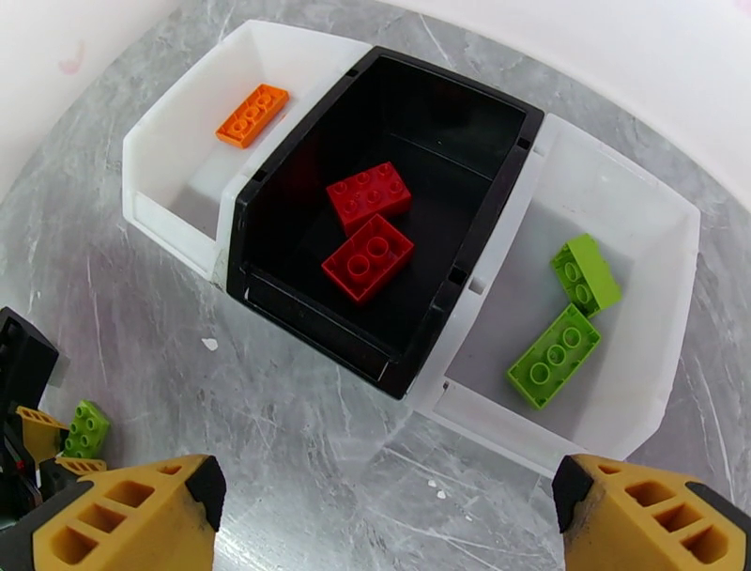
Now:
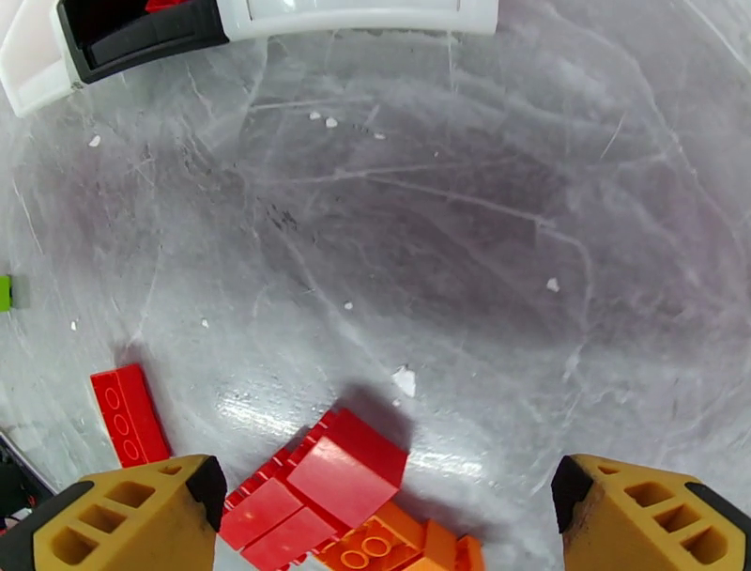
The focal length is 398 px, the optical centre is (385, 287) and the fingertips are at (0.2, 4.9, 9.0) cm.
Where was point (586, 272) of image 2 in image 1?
out of view
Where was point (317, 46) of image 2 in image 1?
[457, 424]
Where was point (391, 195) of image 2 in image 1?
[457, 557]
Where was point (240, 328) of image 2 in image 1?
out of view
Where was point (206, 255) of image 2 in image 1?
[303, 531]
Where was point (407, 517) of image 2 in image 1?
out of view
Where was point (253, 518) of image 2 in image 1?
out of view
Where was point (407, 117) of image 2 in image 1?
[491, 511]
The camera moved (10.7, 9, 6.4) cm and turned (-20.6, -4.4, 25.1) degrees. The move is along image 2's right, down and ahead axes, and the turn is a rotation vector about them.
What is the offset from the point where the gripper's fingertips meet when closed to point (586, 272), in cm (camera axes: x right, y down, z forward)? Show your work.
Match in image 1: out of view, so can't triangulate
Estimated depth ≈ 15.3 cm
Right of the camera ≈ 8.6 cm
Down from the camera ≈ -0.6 cm
Offset = (right, down, depth) − fingertips = (8.6, -0.6, 15.3) − (0.2, 4.9, 9.0) = (8.4, -5.5, 6.3) cm
Is that point where the fingertips would close? no
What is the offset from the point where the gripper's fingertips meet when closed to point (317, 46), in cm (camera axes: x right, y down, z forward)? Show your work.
Match in image 1: (457, 424)
Lens distortion: too large to triangulate
Estimated depth ≈ 16.7 cm
Right of the camera ≈ -3.4 cm
Down from the camera ≈ -11.9 cm
Offset = (right, down, depth) − fingertips = (-3.4, -11.9, 16.7) − (0.2, 4.9, 9.0) = (-3.6, -16.8, 7.7) cm
Is that point where the fingertips would close? no
